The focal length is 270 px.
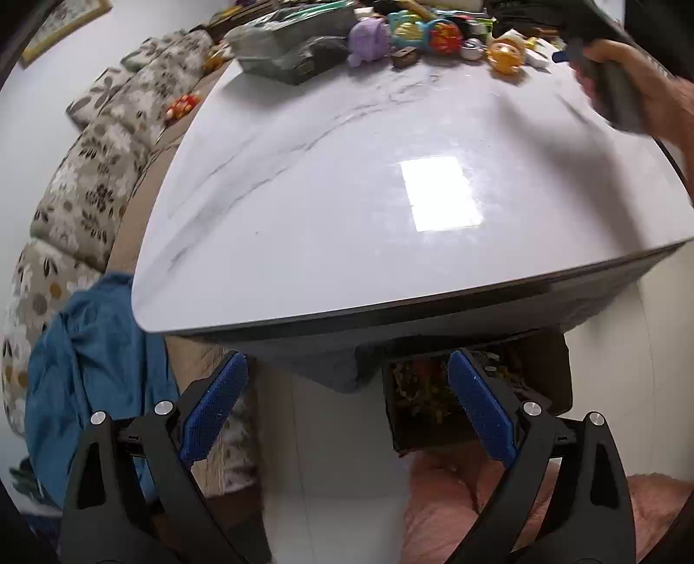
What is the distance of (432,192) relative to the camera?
166mm

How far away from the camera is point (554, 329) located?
0.417 meters

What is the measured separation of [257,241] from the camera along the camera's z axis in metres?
0.179

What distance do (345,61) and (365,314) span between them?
345 millimetres

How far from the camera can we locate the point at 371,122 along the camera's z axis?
0.205m

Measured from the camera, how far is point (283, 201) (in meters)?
0.188

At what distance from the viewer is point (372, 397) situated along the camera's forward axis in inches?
30.30

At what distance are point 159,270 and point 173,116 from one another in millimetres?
1616

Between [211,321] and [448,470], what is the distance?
2.178 feet

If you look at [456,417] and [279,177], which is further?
[456,417]

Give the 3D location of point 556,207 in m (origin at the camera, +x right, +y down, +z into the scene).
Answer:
(0.150, -0.054, 0.143)

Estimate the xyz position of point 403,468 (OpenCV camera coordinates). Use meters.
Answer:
(0.168, 0.571, 0.660)

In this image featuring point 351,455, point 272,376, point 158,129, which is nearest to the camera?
point 351,455

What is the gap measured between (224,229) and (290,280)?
79mm

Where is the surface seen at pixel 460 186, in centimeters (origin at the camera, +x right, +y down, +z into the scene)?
(7.7, -6.5, 16.3)

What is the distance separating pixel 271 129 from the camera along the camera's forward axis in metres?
0.232

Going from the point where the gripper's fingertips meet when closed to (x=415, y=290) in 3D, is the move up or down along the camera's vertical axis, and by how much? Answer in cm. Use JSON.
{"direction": "up", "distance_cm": 3.0}

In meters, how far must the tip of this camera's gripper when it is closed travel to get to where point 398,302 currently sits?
0.040

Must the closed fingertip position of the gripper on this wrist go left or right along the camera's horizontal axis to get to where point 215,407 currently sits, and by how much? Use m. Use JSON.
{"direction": "left", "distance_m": 0.045}

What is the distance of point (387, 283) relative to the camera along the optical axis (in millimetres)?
149

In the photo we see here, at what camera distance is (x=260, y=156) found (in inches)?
8.52

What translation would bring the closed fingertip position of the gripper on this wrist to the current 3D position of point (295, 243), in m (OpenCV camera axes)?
(-0.035, -0.060, 0.041)

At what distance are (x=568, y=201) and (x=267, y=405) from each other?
37.11 inches

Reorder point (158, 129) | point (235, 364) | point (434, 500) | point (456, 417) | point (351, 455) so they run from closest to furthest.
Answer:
point (235, 364), point (434, 500), point (456, 417), point (351, 455), point (158, 129)

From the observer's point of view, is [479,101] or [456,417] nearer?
[479,101]

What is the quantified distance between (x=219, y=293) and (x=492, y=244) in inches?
7.14

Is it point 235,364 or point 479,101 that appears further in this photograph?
point 479,101
